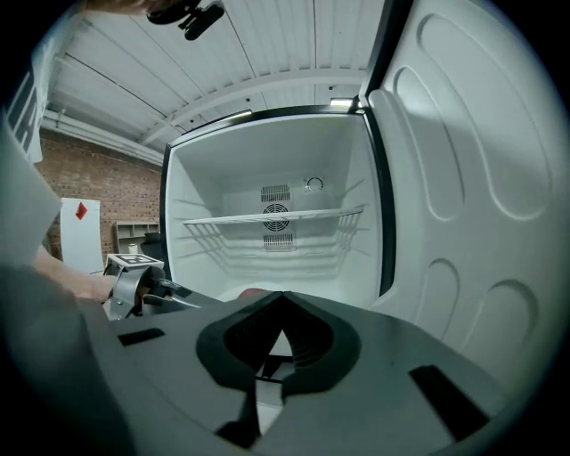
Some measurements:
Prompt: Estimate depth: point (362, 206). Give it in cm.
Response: Roughly 20.9 cm.

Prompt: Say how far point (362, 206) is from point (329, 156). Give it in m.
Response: Roughly 0.151 m.

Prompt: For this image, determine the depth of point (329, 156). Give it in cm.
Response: Roughly 28.4 cm.

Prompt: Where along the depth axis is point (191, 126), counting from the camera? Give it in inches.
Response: Roughly 69.6 in.

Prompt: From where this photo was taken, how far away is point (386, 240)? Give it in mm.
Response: Roughly 145 mm.

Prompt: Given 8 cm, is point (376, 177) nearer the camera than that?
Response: Nope.

